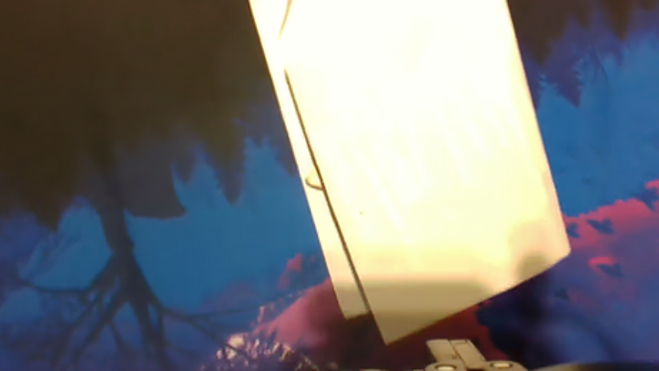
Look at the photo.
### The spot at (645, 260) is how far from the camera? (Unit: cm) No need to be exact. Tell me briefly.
40 cm or so.

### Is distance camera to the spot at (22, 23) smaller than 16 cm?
no

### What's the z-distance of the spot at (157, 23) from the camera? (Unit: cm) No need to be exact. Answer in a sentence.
I'd estimate 39 cm.

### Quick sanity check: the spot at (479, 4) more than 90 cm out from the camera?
no

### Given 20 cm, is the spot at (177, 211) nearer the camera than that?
no

